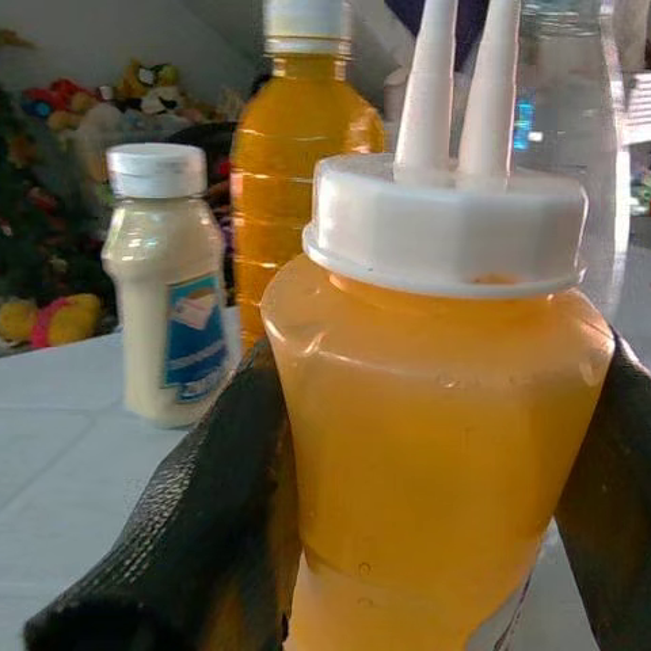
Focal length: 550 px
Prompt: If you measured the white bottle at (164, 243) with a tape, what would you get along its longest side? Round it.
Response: My estimate is 14 centimeters.

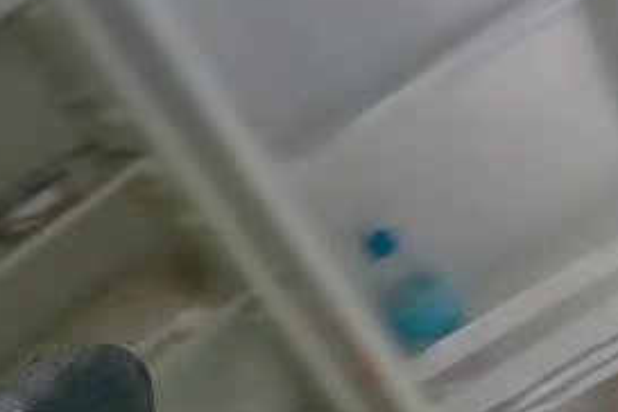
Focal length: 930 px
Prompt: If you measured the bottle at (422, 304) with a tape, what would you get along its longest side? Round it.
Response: My estimate is 12 centimeters.

